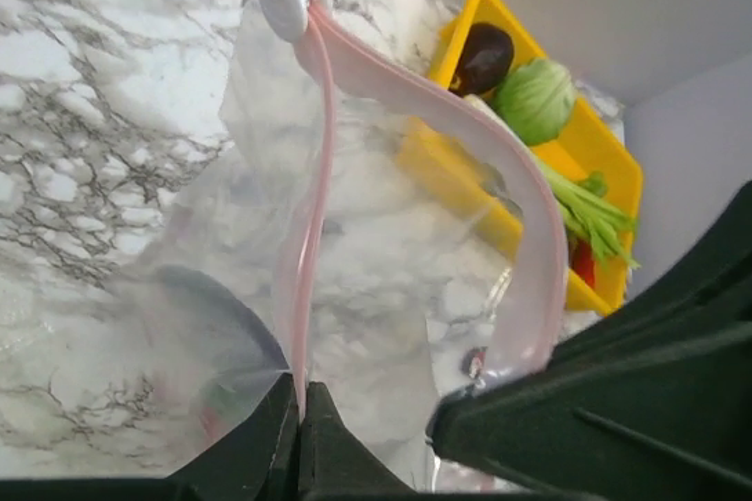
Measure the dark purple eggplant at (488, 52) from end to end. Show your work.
Actual span ≈ 7.6 cm
Edge pixels: (474, 92), (498, 26)
Span in pixels = √((498 − 474)² + (92 − 26)²) = 70 px
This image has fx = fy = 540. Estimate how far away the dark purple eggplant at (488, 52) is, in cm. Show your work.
Distance = focal length × actual span / span in pixels = 540 × 7.6 / 70 = 58.6 cm
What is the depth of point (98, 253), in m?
0.407
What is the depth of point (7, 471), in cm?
35.9
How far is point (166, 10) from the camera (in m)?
0.457
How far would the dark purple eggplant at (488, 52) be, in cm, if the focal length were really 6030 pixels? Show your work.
Distance = focal length × actual span / span in pixels = 6030 × 7.6 / 70 = 654.7 cm
